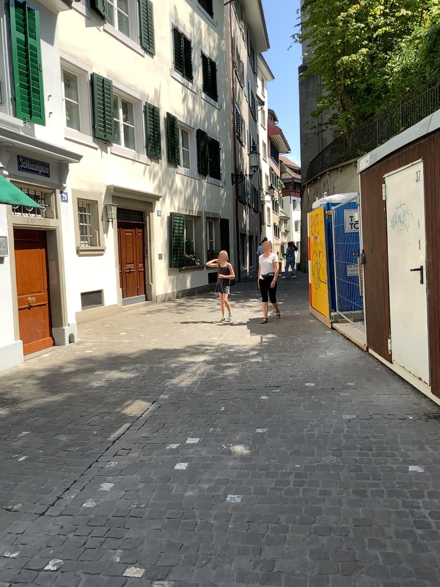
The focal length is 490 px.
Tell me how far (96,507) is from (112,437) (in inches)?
42.2

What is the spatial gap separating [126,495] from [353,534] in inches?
55.6

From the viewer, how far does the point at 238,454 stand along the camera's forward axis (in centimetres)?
361

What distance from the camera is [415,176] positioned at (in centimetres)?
435

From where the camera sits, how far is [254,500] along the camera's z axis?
2.95m

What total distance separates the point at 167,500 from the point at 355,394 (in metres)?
2.39

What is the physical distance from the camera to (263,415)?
173 inches

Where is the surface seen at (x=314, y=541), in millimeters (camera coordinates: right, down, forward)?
(477, 1278, 2502)

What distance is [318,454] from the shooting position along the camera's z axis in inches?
138

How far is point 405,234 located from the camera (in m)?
4.68

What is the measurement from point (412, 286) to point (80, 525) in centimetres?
347

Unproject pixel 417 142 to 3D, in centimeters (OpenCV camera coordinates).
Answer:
(174, -133, 433)

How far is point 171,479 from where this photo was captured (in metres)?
3.28

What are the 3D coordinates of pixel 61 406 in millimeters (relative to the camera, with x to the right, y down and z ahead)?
(-1586, 1137, 4867)

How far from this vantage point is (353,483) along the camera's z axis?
3.05m

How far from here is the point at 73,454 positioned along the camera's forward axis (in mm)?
3768
